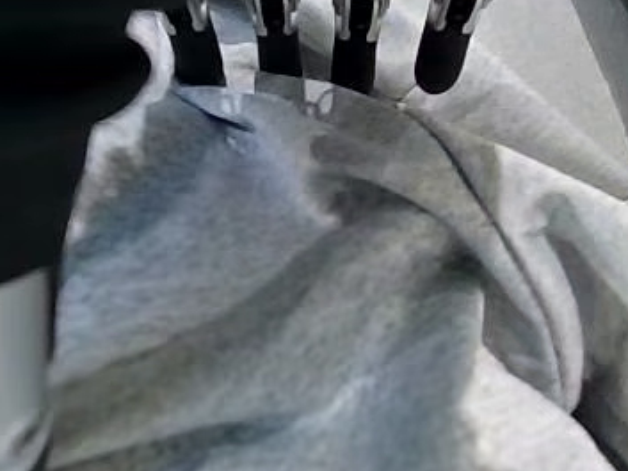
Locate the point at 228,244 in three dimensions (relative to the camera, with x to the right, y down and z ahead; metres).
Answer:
(-0.022, 0.002, 0.145)

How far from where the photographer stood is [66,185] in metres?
0.06

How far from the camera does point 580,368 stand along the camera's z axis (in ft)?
0.48

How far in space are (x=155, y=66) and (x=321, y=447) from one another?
0.375ft

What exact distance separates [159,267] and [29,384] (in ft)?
0.24

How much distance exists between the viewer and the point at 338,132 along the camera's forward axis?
6.17 inches

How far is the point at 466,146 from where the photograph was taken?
0.499ft

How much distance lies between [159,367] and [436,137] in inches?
3.69

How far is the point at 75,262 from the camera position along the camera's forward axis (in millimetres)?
138

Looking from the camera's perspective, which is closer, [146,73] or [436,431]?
[146,73]

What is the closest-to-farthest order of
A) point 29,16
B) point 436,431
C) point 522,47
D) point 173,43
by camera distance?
point 29,16
point 436,431
point 173,43
point 522,47

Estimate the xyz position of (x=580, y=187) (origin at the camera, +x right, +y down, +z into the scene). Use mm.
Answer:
(70, -13, 146)

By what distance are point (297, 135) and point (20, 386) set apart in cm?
10.5

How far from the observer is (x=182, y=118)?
161 mm

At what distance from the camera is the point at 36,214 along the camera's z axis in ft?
0.19

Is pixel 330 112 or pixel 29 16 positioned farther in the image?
pixel 330 112

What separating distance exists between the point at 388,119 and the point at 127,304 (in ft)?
0.28

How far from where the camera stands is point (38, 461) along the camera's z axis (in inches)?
3.17

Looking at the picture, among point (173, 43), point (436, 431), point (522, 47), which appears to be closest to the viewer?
point (436, 431)

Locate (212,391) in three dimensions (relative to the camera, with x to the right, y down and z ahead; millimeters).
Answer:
(-22, 34, 127)

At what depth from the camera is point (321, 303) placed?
13.7 centimetres

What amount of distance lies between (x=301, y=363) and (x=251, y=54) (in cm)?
9.5
